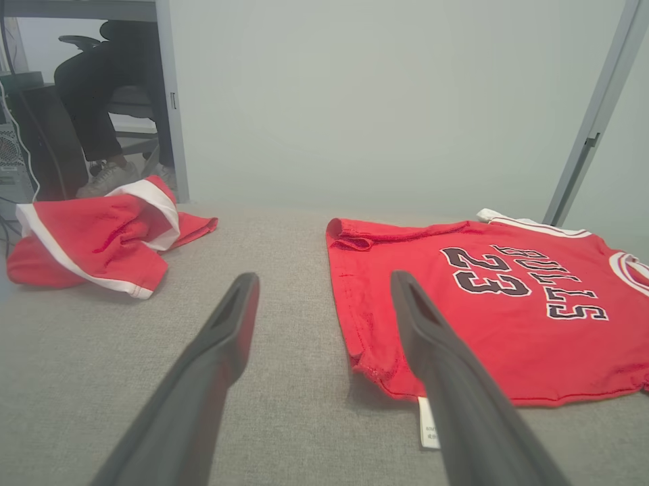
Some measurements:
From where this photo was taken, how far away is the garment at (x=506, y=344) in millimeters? 284 mm
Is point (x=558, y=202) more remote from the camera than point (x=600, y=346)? yes
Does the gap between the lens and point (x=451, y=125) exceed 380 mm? yes
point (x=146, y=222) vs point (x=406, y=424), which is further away point (x=146, y=222)
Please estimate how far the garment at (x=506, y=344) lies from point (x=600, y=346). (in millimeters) 90 mm
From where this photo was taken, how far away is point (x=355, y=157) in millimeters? 849 mm
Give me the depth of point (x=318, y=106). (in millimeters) 798 mm
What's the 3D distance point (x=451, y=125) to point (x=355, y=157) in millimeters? 244 mm
